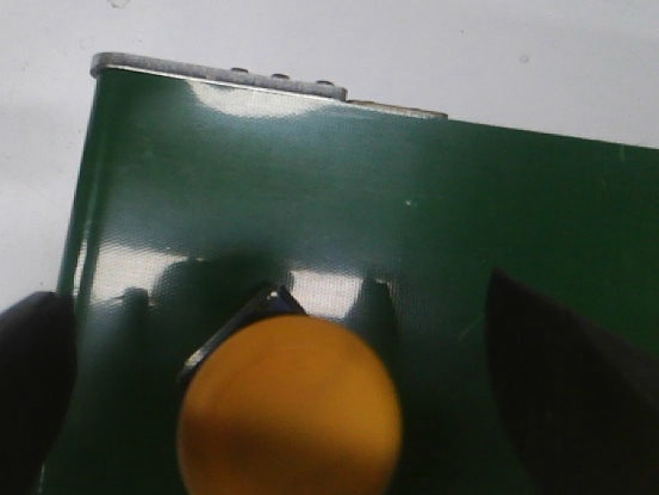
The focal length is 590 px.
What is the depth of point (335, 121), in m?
0.183
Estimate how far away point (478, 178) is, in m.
0.183
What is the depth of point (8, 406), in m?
0.092
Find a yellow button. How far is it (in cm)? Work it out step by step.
Pixel: (292, 416)
Endpoints: (181, 410), (399, 410)
Size in pixels = 399 − 181 = 218 px
Actual size ≈ 3.9 cm
Depth = focal length × actual size ÷ size in pixels = 590 × 3.9 ÷ 218 = 10.6 cm
